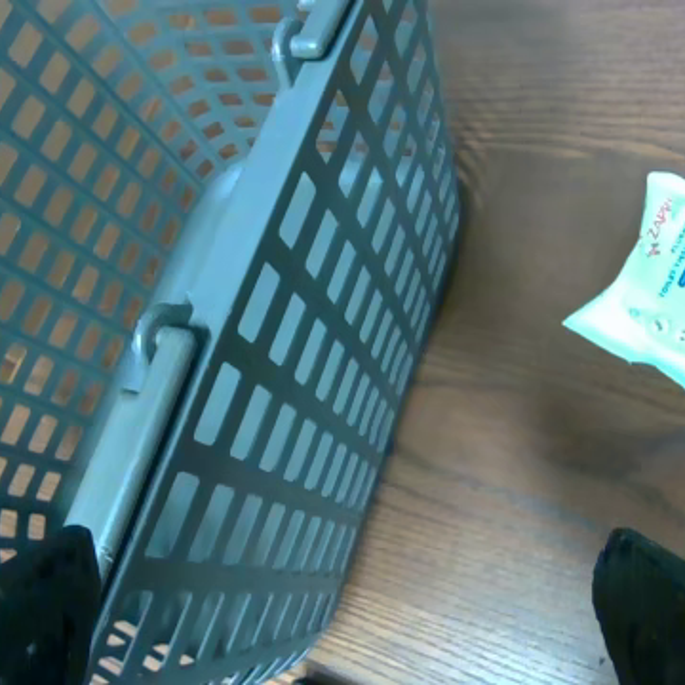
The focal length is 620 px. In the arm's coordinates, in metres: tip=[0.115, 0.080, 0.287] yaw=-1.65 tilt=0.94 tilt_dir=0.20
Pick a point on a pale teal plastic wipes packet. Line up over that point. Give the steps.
Pale teal plastic wipes packet: pixel (661, 314)
Where the gripper would land: (526, 612)
Error right in the image ≈ 0.099 m
Error up in the image ≈ 0.161 m
Image right, in the arm's axes = (cos(yaw), sin(yaw)) = (cos(-1.65), sin(-1.65)) = (-0.079, -0.997)
Image up, in the arm's axes = (-sin(yaw), cos(yaw)) = (0.997, -0.079)
Move = error right × image right + error up × image up = 0.099 × (-0.079, -0.997) + 0.161 × (0.997, -0.079) = (0.153, -0.111) m
New position = tip + move = (0.115, 0.080) + (0.153, -0.111) = (0.268, -0.031) m
Distance to move = √(0.153² + (-0.111)²) = 0.189 m
Lined up before the move (within 0.02 m)? 0.189 ≥ 0.02, so no
